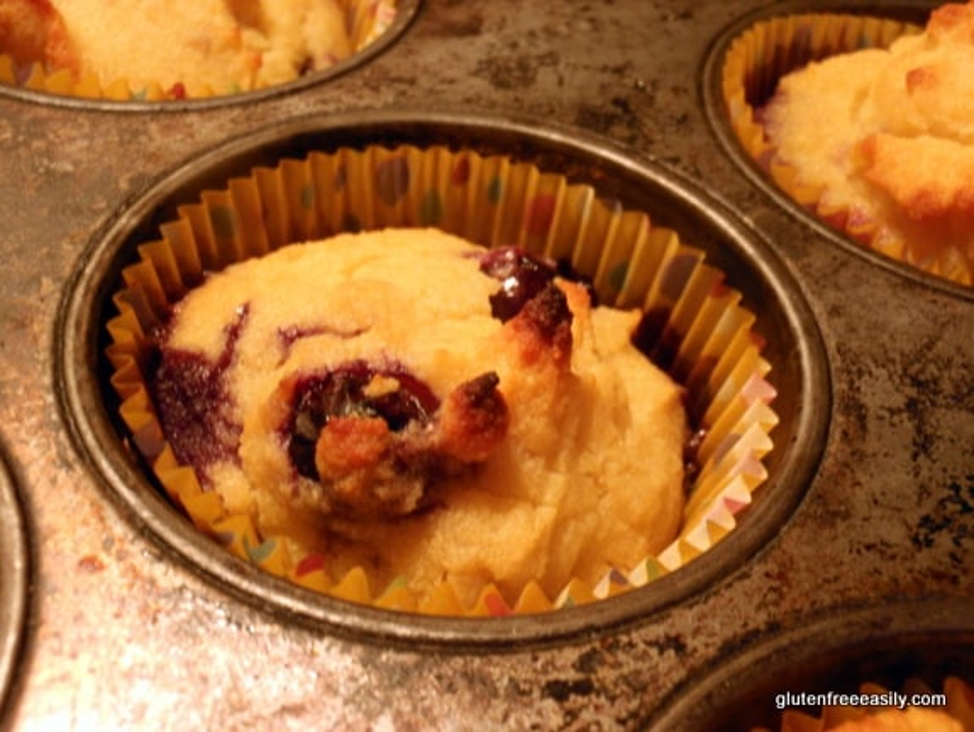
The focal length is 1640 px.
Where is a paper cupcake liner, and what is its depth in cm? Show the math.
Pixel: (478, 217)
Opposite edges: (122, 273), (773, 390)
Size in the image = √((773 − 122)² + (390 − 273)²) = 661 px
Actual size ≈ 6.4 cm
Distance from the camera = focal length × actual size / size in the image = 1640 × 6.4 / 661 = 15.9 cm
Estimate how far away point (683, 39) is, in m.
0.181
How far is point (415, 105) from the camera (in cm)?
16.6
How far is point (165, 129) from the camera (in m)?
0.159
